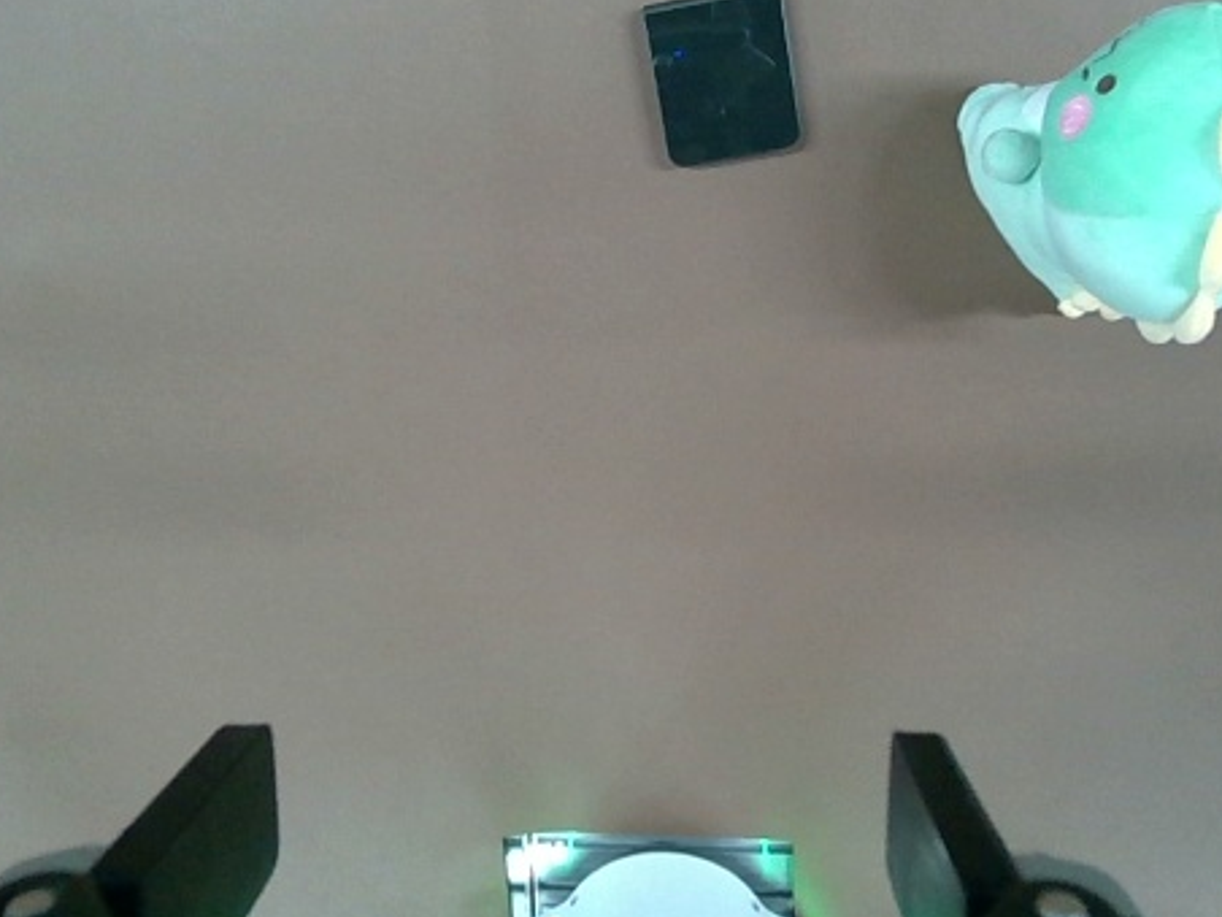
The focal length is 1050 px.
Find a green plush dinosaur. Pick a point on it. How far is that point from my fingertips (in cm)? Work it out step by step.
Where the fingertips would meet: at (592, 758), depth: about 16.4 cm
Green plush dinosaur: at (1150, 182), depth: about 40.9 cm
Ahead = object depth - fingertip depth = 40.9 - 16.4 = 24.5 cm
Right of the fingertips: about 20.3 cm
Down from the fingertips: about -13.6 cm
Total distance = sqrt(ahead^2 + right^2 + down^2) = sqrt(24.5^2 + 20.3^2 + (-13.6)^2) = 34.6 cm
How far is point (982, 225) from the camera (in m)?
0.575
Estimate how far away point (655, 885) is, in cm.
68.0
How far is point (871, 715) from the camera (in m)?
0.668
